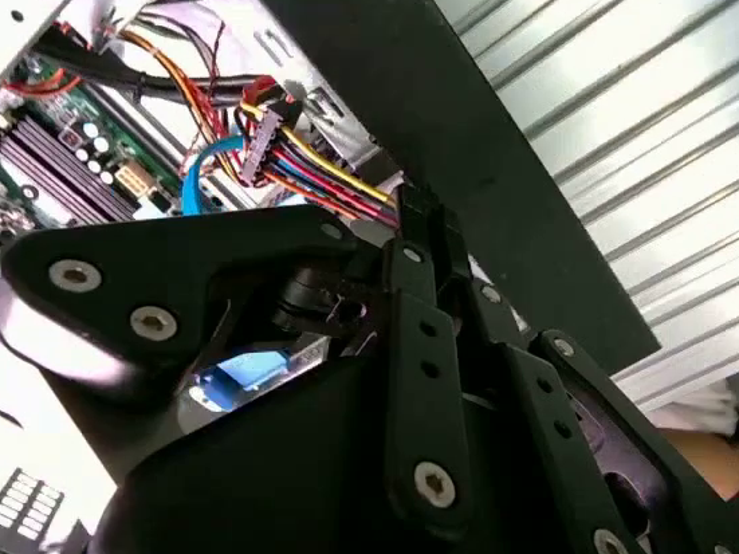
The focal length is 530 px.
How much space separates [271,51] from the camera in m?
0.147

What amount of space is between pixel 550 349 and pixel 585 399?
1.2 cm

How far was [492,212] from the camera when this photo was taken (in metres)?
0.170

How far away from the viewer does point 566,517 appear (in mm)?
69

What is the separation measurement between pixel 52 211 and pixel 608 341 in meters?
0.340

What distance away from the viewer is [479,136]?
15.5cm

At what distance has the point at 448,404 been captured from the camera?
79 millimetres

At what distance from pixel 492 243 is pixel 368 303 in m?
0.080

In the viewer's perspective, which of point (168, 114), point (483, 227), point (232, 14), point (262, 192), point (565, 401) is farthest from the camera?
point (262, 192)

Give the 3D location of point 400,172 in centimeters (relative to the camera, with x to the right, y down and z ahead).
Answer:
(1.0, -3.3, 16.7)

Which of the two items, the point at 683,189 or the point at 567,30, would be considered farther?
the point at 683,189

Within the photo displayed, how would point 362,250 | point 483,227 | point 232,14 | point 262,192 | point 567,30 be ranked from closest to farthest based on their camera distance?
point 362,250
point 232,14
point 483,227
point 567,30
point 262,192

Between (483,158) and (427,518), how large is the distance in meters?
0.121

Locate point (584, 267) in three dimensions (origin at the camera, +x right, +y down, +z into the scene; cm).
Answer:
(7.4, -0.3, 18.2)

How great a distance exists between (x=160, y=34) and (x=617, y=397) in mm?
281

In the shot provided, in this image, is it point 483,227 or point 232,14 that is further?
point 483,227

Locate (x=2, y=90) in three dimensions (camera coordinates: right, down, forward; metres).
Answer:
(-0.211, -0.107, 0.303)

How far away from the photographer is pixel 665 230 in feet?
1.226

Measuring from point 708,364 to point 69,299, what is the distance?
0.500 m

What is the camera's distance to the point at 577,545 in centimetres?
6.5

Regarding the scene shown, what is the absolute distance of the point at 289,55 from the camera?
0.484 ft

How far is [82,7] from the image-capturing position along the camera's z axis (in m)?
0.239

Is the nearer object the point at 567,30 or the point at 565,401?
the point at 565,401
